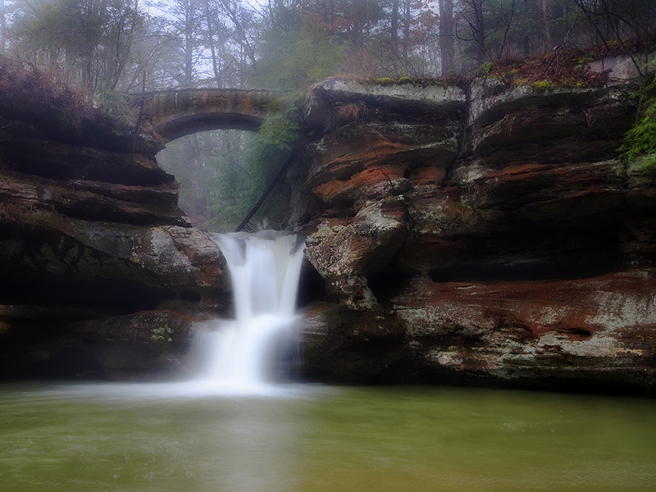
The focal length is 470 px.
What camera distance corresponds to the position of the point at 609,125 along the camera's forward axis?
959 centimetres

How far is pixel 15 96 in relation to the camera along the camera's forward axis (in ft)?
31.4

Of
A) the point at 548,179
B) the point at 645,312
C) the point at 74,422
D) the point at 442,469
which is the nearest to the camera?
the point at 442,469

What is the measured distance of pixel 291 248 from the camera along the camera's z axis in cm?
1159

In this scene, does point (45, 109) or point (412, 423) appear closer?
point (412, 423)

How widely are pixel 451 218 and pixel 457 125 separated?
2.58 m

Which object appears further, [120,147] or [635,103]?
[120,147]

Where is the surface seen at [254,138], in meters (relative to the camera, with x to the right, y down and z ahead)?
(-2.45, -3.57, 15.83)

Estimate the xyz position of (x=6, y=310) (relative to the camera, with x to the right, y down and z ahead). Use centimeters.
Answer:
(-640, 128, 944)

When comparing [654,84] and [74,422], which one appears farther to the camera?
[654,84]

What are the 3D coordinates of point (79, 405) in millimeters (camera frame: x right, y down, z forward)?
(-3401, 2187, 6504)

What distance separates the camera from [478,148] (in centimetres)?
1072

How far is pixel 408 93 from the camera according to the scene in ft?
37.2

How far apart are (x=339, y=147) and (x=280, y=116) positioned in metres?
2.06

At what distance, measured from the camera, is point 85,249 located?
9844 millimetres

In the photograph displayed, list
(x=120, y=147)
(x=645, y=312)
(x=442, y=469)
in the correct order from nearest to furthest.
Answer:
(x=442, y=469) → (x=645, y=312) → (x=120, y=147)

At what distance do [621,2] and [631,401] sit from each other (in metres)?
11.4

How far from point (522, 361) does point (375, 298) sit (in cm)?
294

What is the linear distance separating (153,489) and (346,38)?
61.8ft

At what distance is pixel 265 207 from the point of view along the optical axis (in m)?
17.5

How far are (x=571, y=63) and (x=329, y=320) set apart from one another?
25.4 feet

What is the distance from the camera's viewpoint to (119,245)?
10125 millimetres

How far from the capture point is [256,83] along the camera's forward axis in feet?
58.4
